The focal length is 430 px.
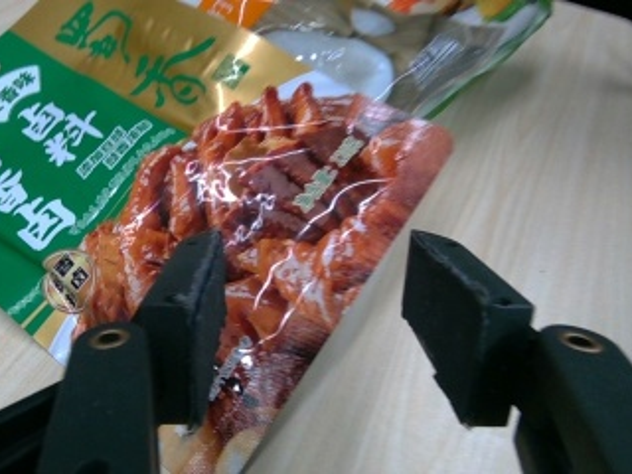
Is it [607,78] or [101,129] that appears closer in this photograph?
[101,129]

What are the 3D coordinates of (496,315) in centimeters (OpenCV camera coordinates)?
(2.9, 1.3, 7.3)

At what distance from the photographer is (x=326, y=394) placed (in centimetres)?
15.7

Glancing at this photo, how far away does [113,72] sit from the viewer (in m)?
0.199

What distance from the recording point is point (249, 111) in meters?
0.185

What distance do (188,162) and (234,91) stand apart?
4.1 centimetres

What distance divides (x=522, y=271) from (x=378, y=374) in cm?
8.7

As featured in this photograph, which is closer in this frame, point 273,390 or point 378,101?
point 273,390

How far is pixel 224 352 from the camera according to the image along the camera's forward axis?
0.147 m

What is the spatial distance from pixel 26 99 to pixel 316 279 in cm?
16.8

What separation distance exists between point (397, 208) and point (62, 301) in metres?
0.134

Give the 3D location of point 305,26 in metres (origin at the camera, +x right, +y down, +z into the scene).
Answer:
(-0.006, -0.109, 0.223)

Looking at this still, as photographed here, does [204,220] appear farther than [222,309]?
Yes

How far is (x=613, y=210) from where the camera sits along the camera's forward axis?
0.764ft

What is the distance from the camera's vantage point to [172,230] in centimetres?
16.1

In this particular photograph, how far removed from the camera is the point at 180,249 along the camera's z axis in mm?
93

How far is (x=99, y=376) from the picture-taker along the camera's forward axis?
57 millimetres

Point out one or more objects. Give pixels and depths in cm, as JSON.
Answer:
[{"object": "red packet", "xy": [295, 216], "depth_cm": 16.3}]
